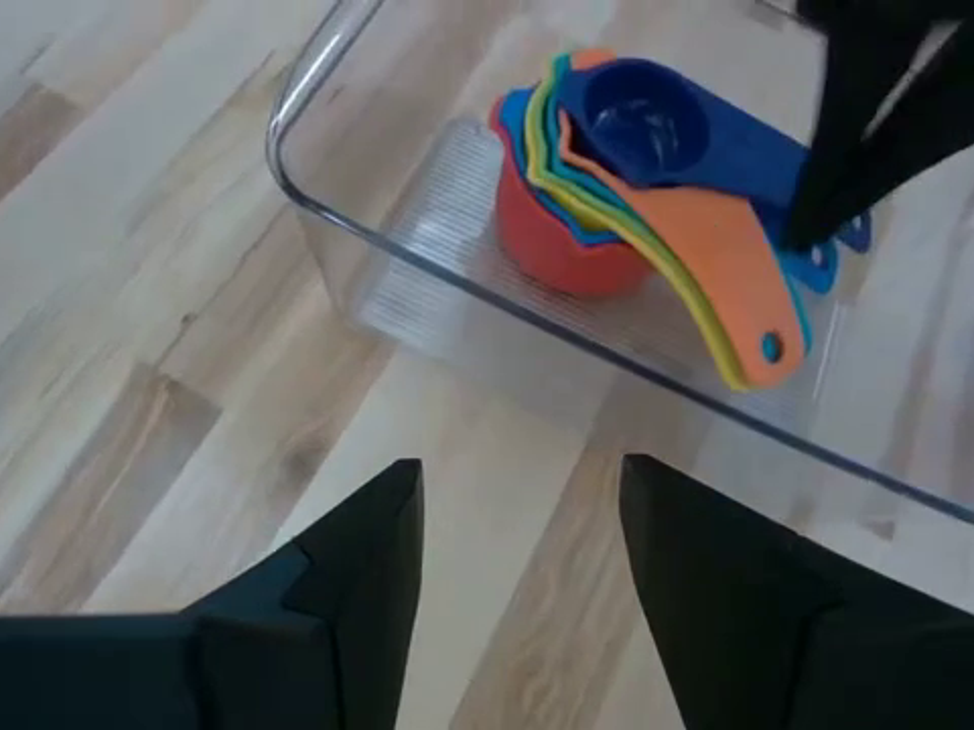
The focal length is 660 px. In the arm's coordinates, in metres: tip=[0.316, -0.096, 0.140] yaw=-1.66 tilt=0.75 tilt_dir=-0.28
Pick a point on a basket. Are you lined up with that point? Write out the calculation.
Basket: pixel (922, 404)
Where the gripper would land if lowered straight down: (420, 569)
Gap right in the image ≈ 0.229 m
Gap up in the image ≈ 0.076 m
Image right, in the arm's axes = (cos(yaw), sin(yaw)) = (cos(-1.66), sin(-1.66)) = (-0.089, -0.996)
Image up, in the arm's axes = (-sin(yaw), cos(yaw)) = (0.996, -0.089)
Move = gap right × image right + gap up × image up = 0.229 × (-0.089, -0.996) + 0.076 × (0.996, -0.089) = (0.055, -0.235) m
Target = tip + move = (0.316, -0.096) + (0.055, -0.235) = (0.371, -0.331) m
Distance to move = √(0.055² + (-0.235)²) = 0.241 m
Lined up (within 0.02 m)? 0.241 ≥ 0.02, so no
